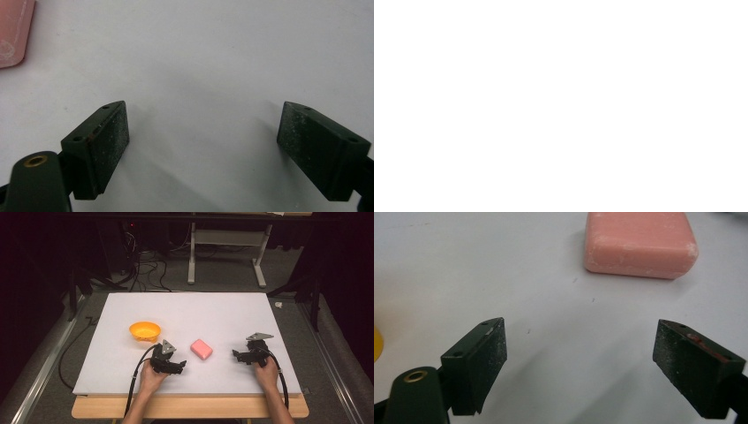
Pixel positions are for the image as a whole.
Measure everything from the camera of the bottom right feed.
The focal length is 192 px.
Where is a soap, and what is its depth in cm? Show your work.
Location: (639, 244)
Endpoints: (585, 245), (697, 245)
Size in the image = 697 - 585 = 112 px
Real size ≈ 7.4 cm
Distance = focal length · real size / size in the image = 192 · 7.4 / 112 = 12.7 cm
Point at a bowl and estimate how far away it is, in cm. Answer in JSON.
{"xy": [377, 344], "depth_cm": 11.4}
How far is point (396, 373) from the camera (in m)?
0.110
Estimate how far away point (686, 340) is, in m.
0.071
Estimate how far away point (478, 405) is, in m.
0.067
